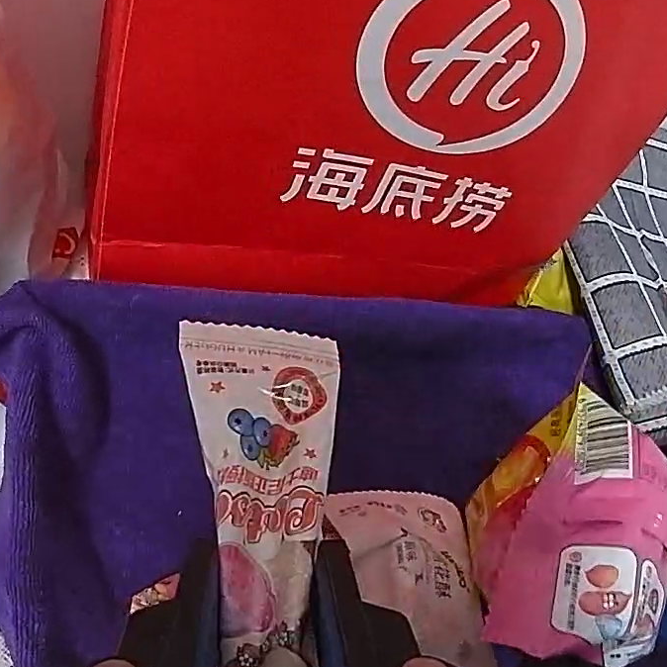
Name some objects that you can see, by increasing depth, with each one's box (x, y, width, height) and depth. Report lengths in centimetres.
1. yellow snack bag: [466, 389, 112, 163]; 16.5 cm
2. yellow snack bag: [517, 246, 63, 69]; 30.6 cm

